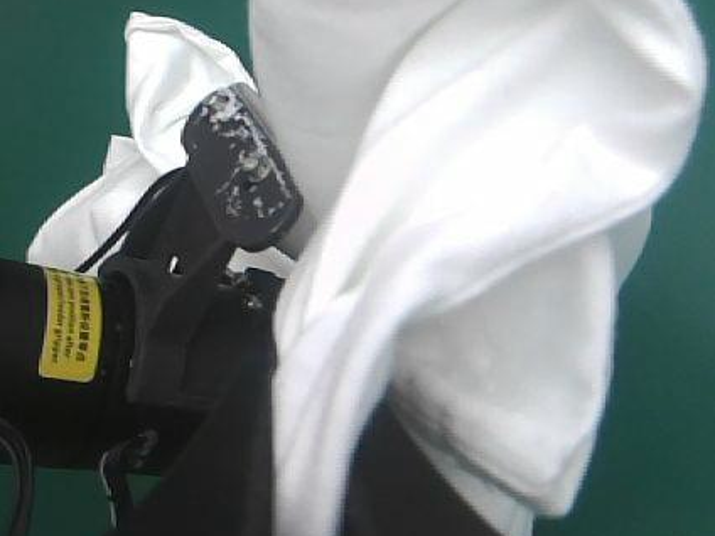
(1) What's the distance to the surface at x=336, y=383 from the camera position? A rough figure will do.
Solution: 10 centimetres
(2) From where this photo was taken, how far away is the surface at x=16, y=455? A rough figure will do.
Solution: 24 centimetres
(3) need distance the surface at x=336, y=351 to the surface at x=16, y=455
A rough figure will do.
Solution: 17 centimetres
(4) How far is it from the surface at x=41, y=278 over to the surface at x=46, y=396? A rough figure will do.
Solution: 4 centimetres
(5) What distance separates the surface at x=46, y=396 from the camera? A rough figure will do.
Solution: 24 centimetres
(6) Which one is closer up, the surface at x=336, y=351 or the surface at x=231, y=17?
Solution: the surface at x=336, y=351
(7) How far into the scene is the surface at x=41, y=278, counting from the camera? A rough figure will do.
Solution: 25 centimetres
